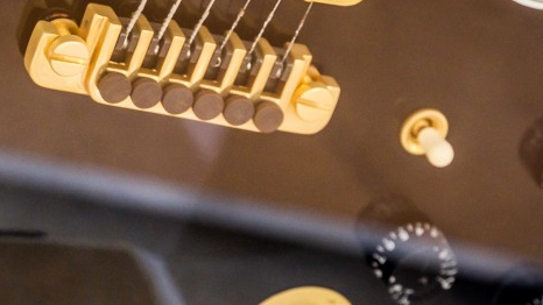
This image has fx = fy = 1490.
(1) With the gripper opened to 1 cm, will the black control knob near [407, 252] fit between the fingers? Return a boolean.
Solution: false
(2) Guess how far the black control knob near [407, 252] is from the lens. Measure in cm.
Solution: It's roughly 46.7 cm from the lens.
